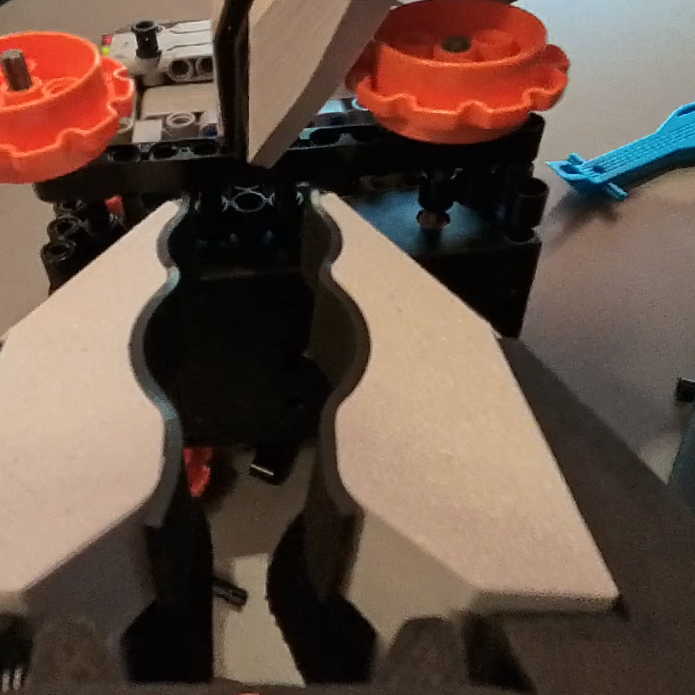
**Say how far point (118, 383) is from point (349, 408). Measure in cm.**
Approximately 2.9 cm

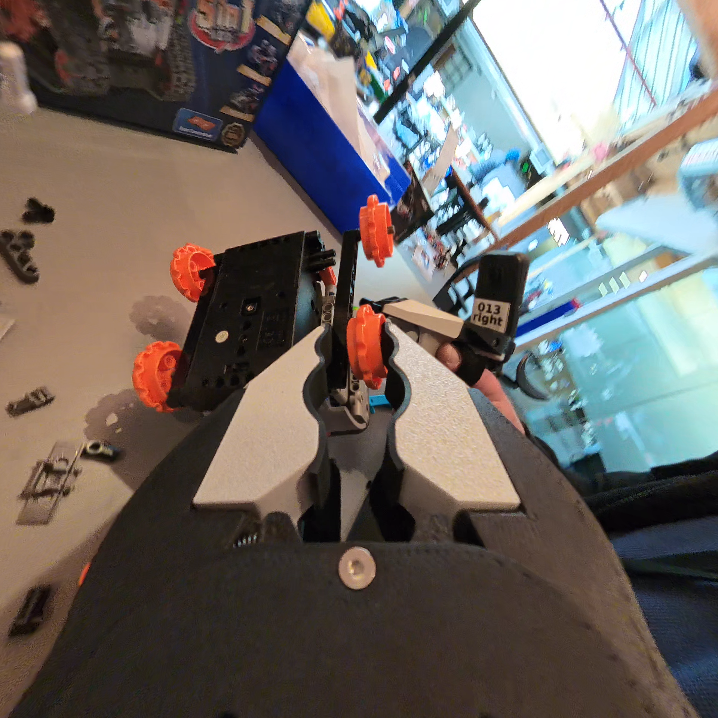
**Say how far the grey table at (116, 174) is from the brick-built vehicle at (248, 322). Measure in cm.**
Approximately 22.4 cm

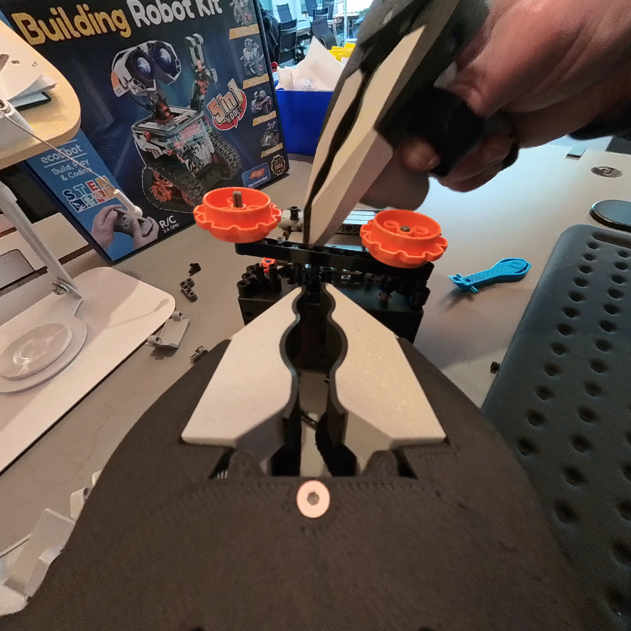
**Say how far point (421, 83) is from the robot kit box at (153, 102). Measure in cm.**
Approximately 33.5 cm

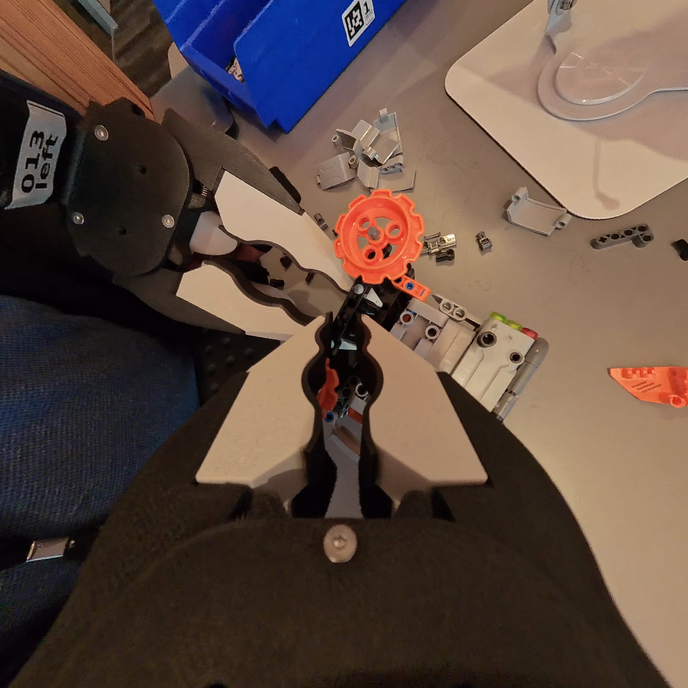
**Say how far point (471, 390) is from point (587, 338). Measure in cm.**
Approximately 14.1 cm

